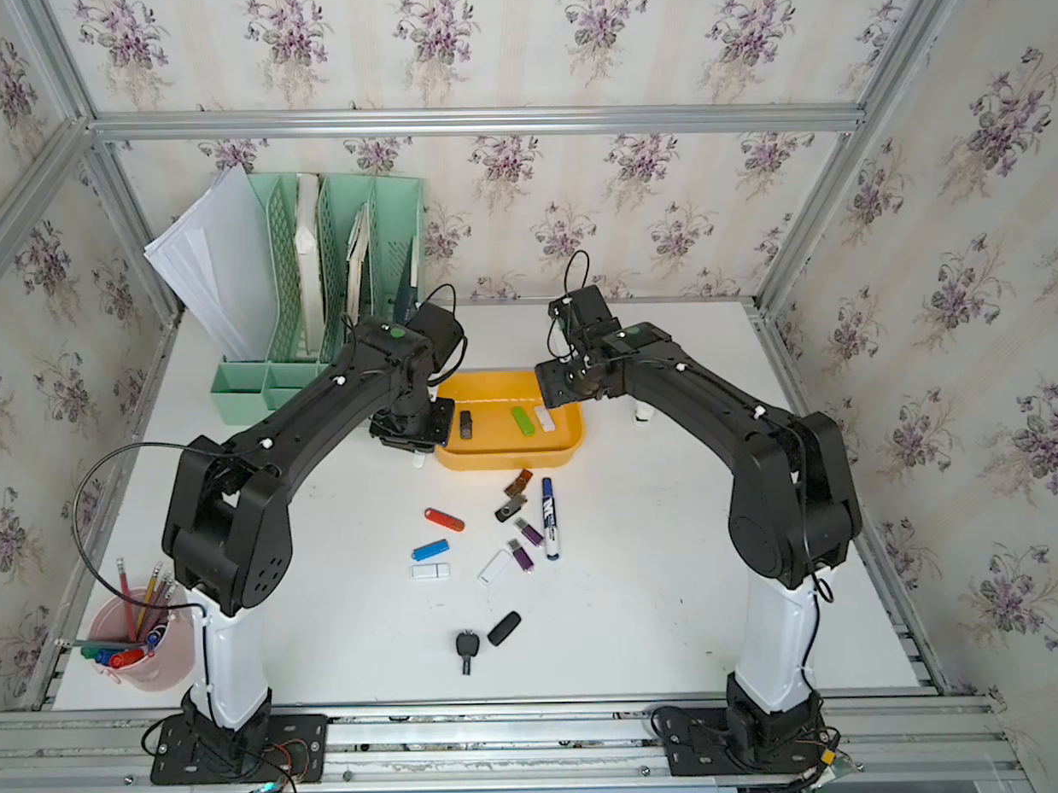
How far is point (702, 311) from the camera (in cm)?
126.1
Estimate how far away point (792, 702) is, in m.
0.636
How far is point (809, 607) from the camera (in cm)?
57.1
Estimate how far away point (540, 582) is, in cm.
88.3
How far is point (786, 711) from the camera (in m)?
0.637
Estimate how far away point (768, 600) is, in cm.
57.7
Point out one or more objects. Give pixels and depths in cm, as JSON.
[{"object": "blue usb drive", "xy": [439, 548], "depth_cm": 91.2}, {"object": "red usb drive", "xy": [441, 517], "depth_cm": 94.5}, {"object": "black oval usb drive", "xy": [512, 619], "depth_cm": 84.6}, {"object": "white paper stack", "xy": [220, 253], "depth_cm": 96.0}, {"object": "small white usb drive", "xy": [418, 571], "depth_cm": 88.2}, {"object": "white book in organizer", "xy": [307, 242], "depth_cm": 94.5}]
